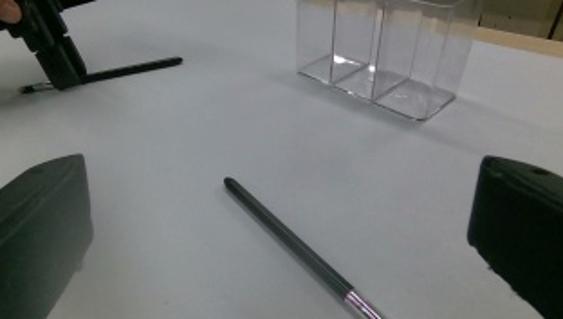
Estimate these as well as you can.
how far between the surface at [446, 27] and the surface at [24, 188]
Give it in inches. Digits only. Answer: 10.0
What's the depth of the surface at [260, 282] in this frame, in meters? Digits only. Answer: 0.190
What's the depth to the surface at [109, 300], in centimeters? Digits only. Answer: 18.1
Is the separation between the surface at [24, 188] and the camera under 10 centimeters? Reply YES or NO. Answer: YES.
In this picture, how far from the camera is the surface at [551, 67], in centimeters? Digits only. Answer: 36.1
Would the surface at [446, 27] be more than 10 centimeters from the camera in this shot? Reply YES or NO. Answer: YES.
